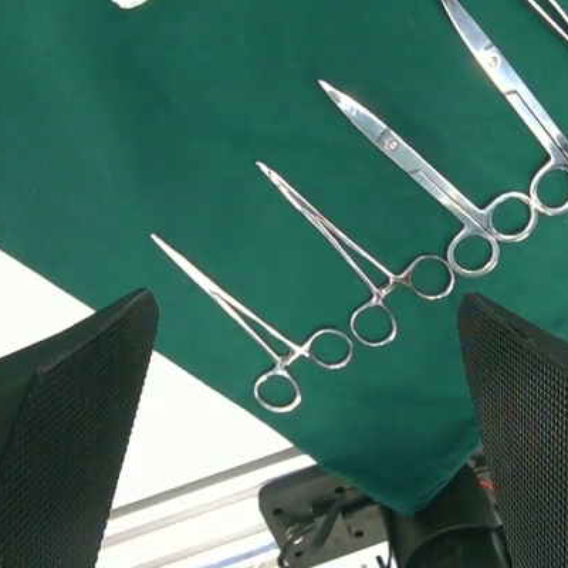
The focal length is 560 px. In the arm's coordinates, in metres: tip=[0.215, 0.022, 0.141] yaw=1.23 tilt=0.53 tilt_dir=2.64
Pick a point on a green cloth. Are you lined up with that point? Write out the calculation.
Green cloth: pixel (68, 124)
Spot straight below the gripper: (284, 185)
Gap right in the picture ≈ -0.098 m
Gap up in the picture ≈ 0.031 m
Picture right, in the arm's axes = (cos(yaw), sin(yaw)) = (cos(1.23), sin(1.23)) = (0.334, 0.942)
Picture up, in the arm's axes = (-sin(yaw), cos(yaw)) = (-0.942, 0.334)
Move = gap right · picture right + gap up · picture up = -0.098 · (0.334, 0.942) + 0.031 · (-0.942, 0.334) = (-0.062, -0.082) m
New position = tip + move = (0.215, 0.022) + (-0.062, -0.082) = (0.153, -0.060) m
Distance to move = √((-0.062)² + (-0.082)²) = 0.103 m
Lined up (within 0.02 m)? 0.103 ≥ 0.02, so no
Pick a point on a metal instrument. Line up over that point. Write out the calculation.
Metal instrument: pixel (236, 311)
Spot straight below the gripper: (284, 185)
Gap right in the picture ≈ -0.026 m
Gap up in the picture ≈ -0.068 m
Picture right, in the arm's axes = (cos(yaw), sin(yaw)) = (cos(1.23), sin(1.23)) = (0.334, 0.942)
Picture up, in the arm's axes = (-sin(yaw), cos(yaw)) = (-0.942, 0.334)
Move = gap right · picture right + gap up · picture up = -0.026 · (0.334, 0.942) + (-0.068) · (-0.942, 0.334) = (0.055, -0.047) m
New position = tip + move = (0.215, 0.022) + (0.055, -0.047) = (0.270, -0.025) m
Distance to move = √(0.055² + (-0.047)²) = 0.072 m
Lined up to begin with (within 0.02 m)? 0.072 ≥ 0.02, so no
